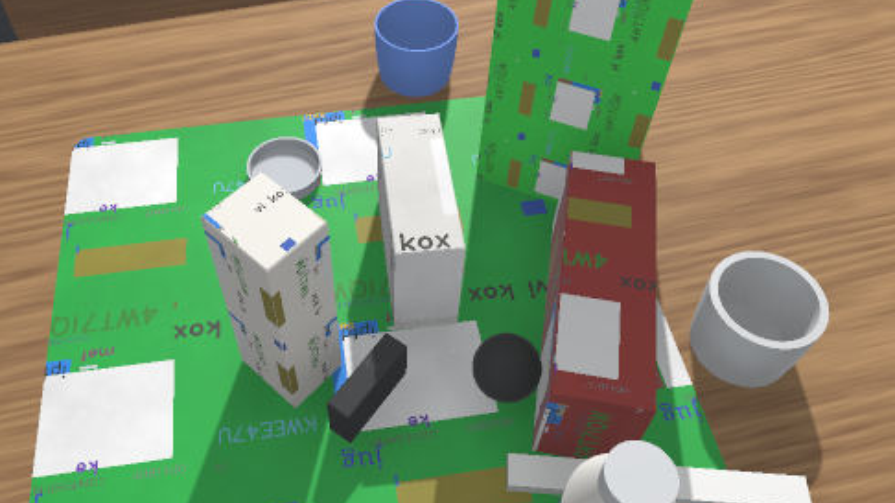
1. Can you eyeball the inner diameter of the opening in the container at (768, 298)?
5.6 cm
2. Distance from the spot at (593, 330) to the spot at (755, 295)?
14.5 cm
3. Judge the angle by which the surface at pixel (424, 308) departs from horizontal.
90°
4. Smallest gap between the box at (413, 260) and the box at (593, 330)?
5.3 cm
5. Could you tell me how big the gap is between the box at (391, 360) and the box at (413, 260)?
2.2 cm
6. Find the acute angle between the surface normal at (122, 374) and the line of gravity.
0°
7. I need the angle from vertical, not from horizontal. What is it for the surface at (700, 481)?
90°
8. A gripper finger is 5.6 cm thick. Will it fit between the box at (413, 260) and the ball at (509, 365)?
no
